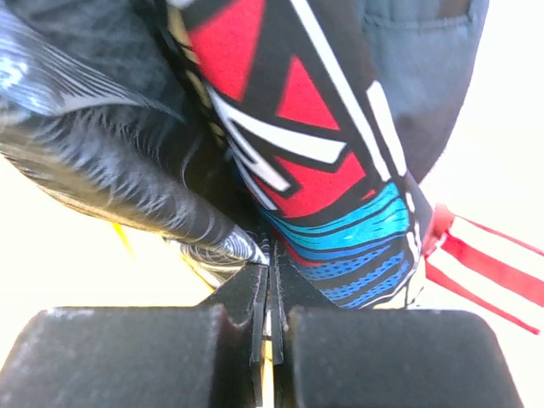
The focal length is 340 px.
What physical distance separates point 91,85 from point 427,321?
0.077 metres

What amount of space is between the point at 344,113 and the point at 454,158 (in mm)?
242

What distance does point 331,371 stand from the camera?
3.0 centimetres

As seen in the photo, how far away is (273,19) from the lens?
62mm

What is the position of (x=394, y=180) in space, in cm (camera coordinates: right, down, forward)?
(3.7, -0.7, 10.0)

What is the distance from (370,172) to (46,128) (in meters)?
0.078

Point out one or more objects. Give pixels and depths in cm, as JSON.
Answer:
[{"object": "dark patterned garments", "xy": [341, 152], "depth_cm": 8.7}]

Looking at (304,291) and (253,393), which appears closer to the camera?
(253,393)

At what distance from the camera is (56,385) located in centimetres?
3.0

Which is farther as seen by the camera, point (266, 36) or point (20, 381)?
point (266, 36)

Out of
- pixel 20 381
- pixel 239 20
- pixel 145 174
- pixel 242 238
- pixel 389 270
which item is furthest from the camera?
pixel 389 270

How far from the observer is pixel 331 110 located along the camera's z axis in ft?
0.256

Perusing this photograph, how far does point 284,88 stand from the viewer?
73 millimetres

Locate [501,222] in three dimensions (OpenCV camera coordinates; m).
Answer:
(0.181, 0.015, 0.262)

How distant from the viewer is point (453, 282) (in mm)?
245

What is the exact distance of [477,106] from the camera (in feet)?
0.944

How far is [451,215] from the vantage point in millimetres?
251
